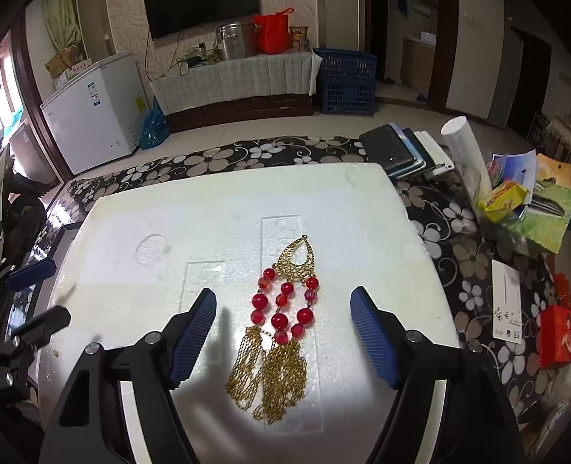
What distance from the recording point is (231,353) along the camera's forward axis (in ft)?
0.359

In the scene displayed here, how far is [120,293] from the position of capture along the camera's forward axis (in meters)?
0.134

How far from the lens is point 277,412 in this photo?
88mm

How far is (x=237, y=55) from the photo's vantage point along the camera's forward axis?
45.75 inches

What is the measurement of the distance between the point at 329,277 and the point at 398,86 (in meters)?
3.200

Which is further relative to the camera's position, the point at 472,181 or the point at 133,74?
the point at 133,74

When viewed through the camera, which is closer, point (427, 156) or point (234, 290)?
point (234, 290)

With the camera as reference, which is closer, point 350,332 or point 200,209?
point 350,332

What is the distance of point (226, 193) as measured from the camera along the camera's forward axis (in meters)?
0.194

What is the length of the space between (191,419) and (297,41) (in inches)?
68.95

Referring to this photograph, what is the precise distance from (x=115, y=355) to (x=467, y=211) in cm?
44.3

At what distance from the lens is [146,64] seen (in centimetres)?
127.5

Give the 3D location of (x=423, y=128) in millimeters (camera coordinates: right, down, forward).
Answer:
(1122, -838, 1460)

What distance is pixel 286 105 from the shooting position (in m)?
1.437

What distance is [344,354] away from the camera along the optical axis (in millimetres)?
107

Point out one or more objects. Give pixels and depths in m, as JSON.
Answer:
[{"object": "earring", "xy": [281, 325], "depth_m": 0.114}]

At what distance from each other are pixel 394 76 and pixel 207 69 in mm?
2592

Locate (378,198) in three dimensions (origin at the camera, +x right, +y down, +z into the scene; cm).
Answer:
(7.9, -2.8, 18.1)
